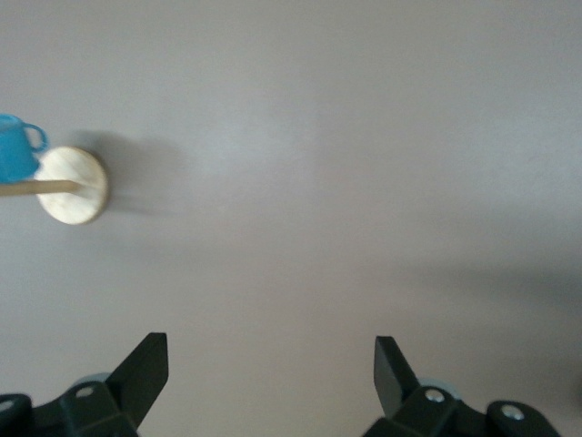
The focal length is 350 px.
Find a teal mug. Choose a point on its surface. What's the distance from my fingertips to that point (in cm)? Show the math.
Where the fingertips would meet: at (271, 355), depth ≈ 16.4 cm
Teal mug: at (15, 150), depth ≈ 45.2 cm
Ahead = object depth − fingertip depth = 45.2 − 16.4 = 28.8 cm
Right of the fingertips ≈ -35.0 cm
Down from the fingertips ≈ -15.5 cm
Straight-line distance = √(ahead² + right² + down²) = √(28.8² + (-35.0)² + (-15.5)²) = 47.9 cm
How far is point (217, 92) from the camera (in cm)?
52.9
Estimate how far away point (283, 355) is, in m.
0.568
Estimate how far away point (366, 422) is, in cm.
55.6
